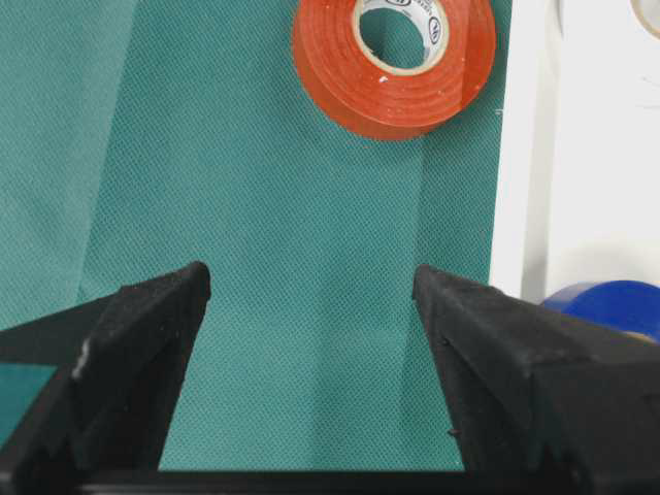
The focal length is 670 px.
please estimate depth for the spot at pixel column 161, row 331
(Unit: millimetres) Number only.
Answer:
124
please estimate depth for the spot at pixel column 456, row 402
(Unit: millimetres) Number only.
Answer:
132
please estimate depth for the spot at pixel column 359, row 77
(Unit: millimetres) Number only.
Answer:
236
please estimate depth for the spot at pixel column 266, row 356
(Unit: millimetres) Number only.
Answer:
237
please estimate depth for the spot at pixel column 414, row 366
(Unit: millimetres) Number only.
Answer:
248
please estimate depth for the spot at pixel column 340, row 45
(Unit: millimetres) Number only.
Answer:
236
